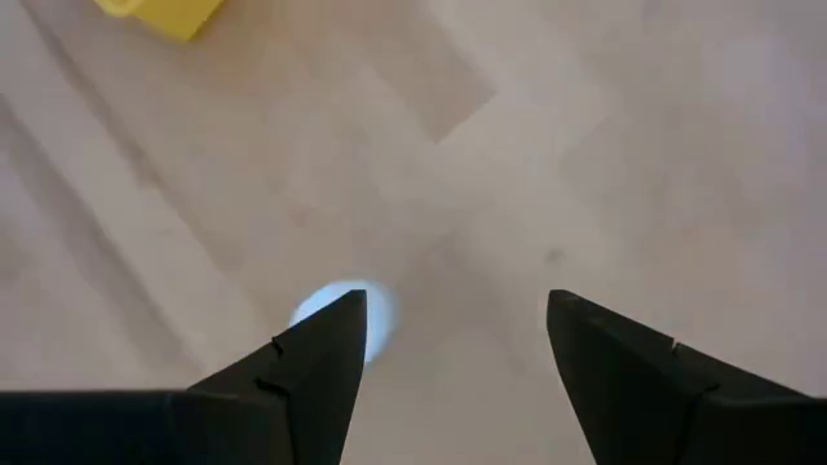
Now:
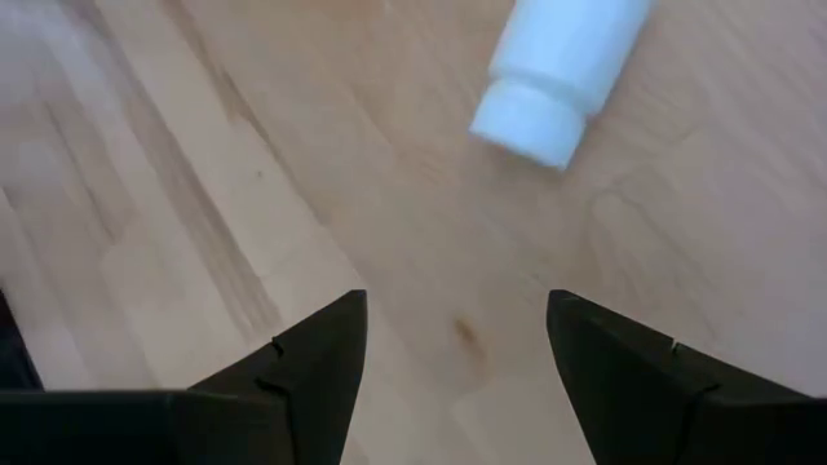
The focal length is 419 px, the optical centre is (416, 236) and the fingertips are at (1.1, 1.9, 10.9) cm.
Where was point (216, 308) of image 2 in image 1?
[118, 341]
